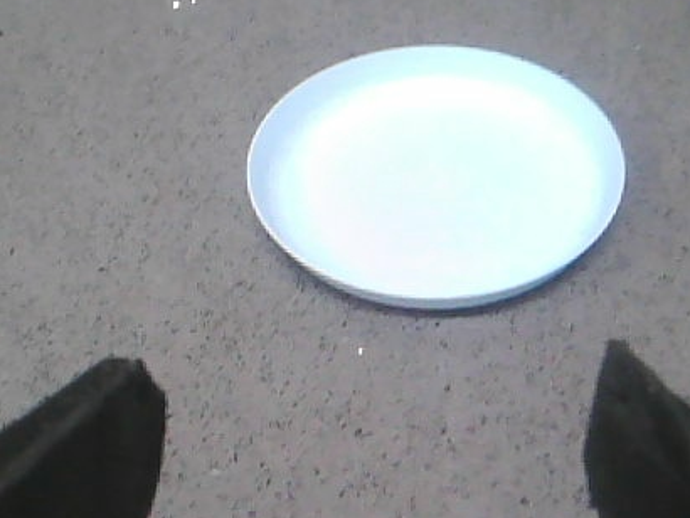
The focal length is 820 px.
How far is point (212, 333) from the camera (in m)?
0.361
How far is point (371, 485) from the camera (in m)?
0.308
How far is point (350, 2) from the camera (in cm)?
53.9
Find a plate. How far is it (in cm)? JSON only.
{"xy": [429, 175], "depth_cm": 42.4}
